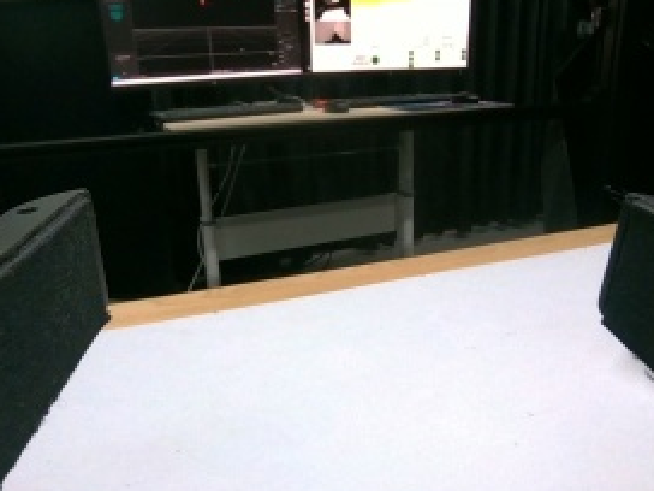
<question>How far off is point (388, 302) from point (318, 258)?
a. 19.6m b. 9.2m c. 4.4m d. 2.1m</question>
<answer>d.</answer>
<question>Looking at this photo, is point (20, 75) farther from the camera than point (388, 302)?
a. No b. Yes</question>
<answer>b.</answer>
<question>distance point (20, 34) and point (128, 203)
a. 0.4m b. 0.1m c. 0.7m d. 0.2m</question>
<answer>c.</answer>
<question>Which object, point (518, 32) or point (518, 200), has more distance to the camera?
a. point (518, 32) b. point (518, 200)</question>
<answer>b.</answer>
<question>From the camera, how far is point (128, 203)?
a. 2.0m b. 1.4m c. 2.8m d. 4.1m</question>
<answer>a.</answer>
<question>Say whether point (318, 258) is located less than 1m from the camera that shot this.
a. Yes b. No</question>
<answer>b.</answer>
